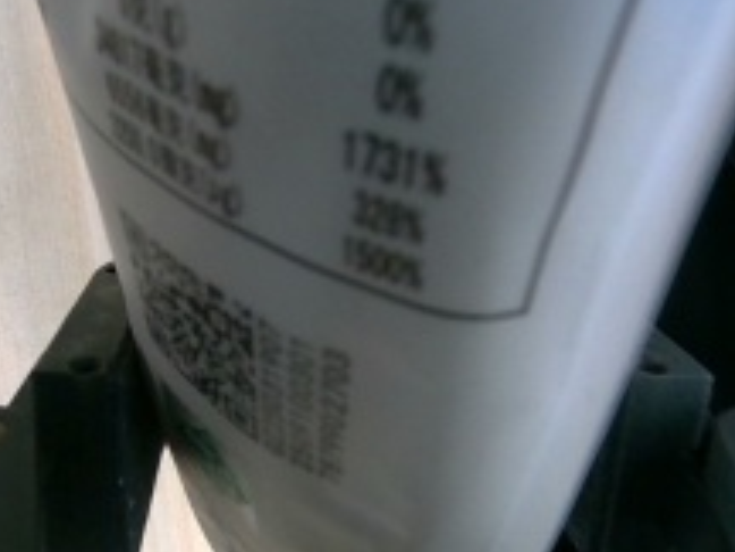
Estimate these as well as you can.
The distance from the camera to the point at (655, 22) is 1.7 in.
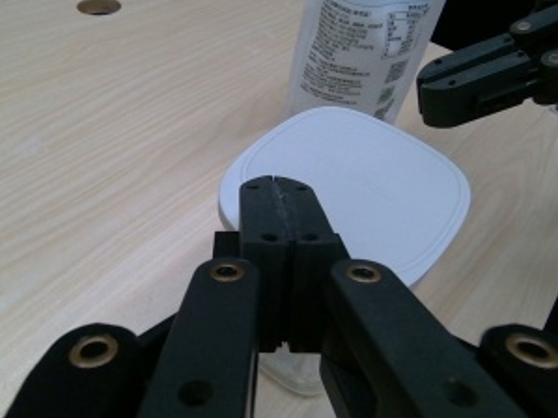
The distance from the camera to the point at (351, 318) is 2.6 in.
